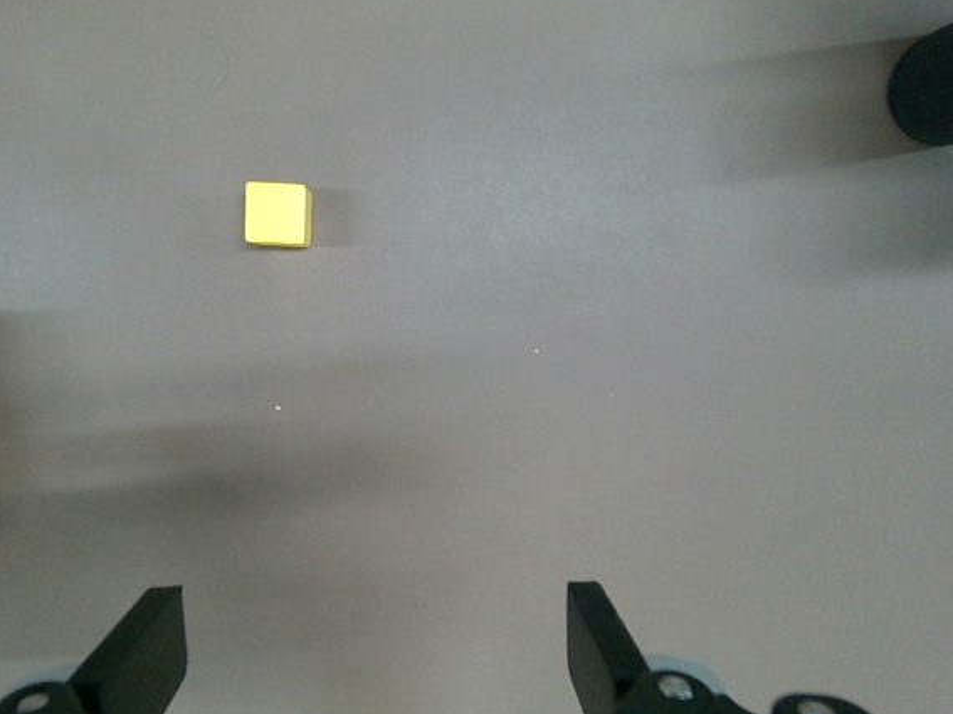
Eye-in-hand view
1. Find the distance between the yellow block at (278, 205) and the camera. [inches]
21.2
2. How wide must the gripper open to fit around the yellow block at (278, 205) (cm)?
5.4
